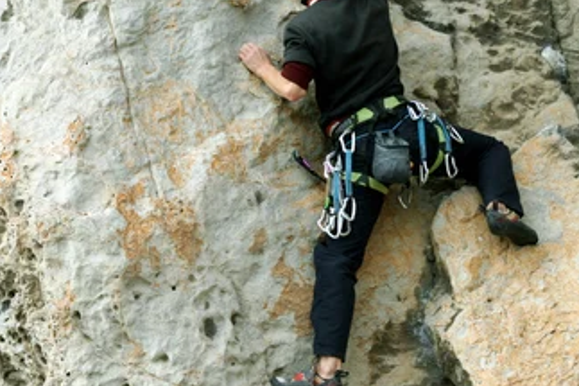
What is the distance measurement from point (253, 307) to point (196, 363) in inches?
11.9

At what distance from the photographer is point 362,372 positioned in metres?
4.68

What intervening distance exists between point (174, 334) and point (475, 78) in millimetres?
1664

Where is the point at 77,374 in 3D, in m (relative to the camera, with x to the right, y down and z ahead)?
(-0.68, 0.58, 4.33)

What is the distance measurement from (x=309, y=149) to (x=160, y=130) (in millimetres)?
556

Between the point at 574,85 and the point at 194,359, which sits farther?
the point at 574,85

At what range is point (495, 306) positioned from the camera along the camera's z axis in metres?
4.54

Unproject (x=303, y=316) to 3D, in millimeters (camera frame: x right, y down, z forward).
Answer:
(51, 430, 4612)

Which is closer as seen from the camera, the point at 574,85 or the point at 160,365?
the point at 160,365

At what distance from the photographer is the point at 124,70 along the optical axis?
4619 millimetres

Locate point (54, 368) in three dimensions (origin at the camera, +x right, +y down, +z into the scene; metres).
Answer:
(-0.77, 0.57, 4.39)

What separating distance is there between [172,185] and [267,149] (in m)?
0.37

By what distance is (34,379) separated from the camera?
455 cm

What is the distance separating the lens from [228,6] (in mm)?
4759

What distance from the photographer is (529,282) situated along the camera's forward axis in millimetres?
4575

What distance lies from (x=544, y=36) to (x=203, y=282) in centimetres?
185

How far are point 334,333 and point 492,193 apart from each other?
0.75 meters

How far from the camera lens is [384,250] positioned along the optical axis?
479cm

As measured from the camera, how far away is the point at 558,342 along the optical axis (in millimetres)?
4434

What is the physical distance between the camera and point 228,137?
15.3ft
